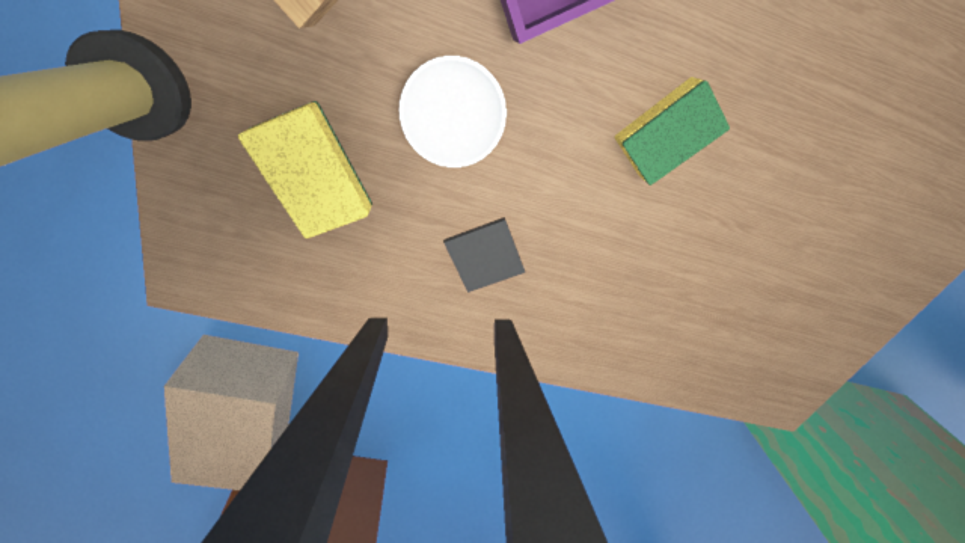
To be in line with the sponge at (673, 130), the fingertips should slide 20 centimeters to the right.
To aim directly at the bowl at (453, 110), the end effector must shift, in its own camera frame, up.
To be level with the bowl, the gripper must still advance 32 centimeters.
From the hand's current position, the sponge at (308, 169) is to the left.
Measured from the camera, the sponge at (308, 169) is 40 centimeters away.
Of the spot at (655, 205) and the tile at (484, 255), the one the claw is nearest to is the tile at (484, 255).
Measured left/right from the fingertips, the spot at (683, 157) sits 22 centimeters to the right.
